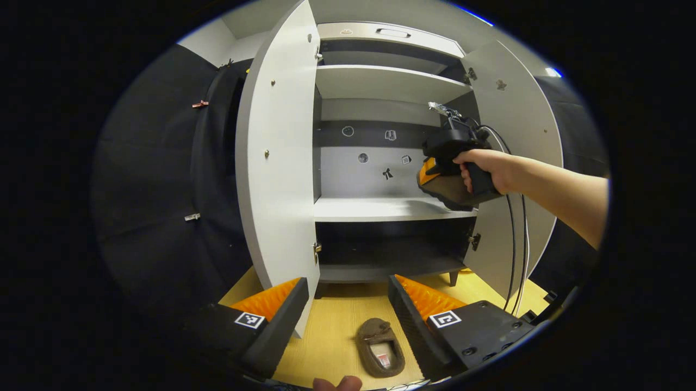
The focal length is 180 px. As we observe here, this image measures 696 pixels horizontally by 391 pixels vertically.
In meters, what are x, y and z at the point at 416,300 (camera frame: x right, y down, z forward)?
(0.047, 0.080, 0.092)

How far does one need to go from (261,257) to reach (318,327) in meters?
0.380

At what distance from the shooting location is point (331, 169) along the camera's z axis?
0.628 meters

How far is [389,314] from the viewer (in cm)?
38.2

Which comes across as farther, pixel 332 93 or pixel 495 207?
pixel 332 93

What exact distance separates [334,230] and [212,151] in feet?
2.635

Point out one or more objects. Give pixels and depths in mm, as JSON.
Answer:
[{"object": "cabinet", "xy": [380, 209], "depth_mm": 450}]

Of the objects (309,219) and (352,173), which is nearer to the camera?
(309,219)

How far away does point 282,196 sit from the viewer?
8.31 inches

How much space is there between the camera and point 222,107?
66.3 centimetres

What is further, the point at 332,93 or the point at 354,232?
the point at 354,232

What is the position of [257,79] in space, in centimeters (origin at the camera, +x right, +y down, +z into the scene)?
(-8.3, -12.4, 10.8)

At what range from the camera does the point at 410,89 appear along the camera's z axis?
0.456 m

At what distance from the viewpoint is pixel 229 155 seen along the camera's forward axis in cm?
75.9

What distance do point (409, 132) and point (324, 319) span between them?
77.7cm

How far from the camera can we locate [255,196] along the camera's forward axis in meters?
0.144

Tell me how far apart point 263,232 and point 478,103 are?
2.007 feet

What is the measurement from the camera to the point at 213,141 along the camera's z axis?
0.691m
